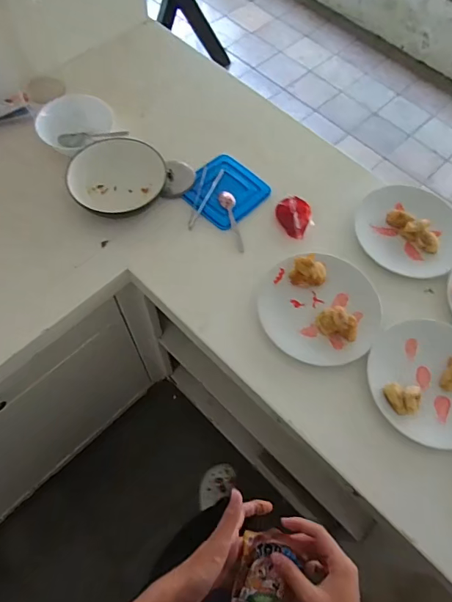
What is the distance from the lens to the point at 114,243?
30.28 inches

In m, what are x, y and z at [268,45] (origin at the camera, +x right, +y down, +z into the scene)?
(0.211, -1.273, 2.162)

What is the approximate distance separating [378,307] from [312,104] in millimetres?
1659

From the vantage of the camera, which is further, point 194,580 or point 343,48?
point 343,48

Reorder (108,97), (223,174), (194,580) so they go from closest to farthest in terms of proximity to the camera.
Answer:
(194,580), (223,174), (108,97)

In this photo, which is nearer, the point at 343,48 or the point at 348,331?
the point at 348,331

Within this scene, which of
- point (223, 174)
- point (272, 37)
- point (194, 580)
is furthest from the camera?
point (272, 37)

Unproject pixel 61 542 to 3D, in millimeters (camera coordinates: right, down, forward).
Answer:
(-507, 744, 1306)

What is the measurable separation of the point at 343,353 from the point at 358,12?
7.524 feet

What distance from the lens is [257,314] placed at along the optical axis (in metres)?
0.700

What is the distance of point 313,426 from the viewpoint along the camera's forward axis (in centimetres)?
66.8

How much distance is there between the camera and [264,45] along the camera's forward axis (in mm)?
2157

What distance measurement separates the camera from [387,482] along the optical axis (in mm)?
616

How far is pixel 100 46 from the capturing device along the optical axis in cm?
99.1

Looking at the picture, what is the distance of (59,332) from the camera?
72.2cm

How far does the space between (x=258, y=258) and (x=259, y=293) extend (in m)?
0.071

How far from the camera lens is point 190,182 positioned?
827 mm

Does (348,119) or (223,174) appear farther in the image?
(348,119)

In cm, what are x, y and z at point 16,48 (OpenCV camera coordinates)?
(-41.7, -50.4, 87.0)

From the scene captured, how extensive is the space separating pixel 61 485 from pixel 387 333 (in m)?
1.121

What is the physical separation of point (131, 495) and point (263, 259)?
1.002 m

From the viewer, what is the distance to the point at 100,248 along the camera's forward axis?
0.764 m

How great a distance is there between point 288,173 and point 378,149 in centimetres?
131.8
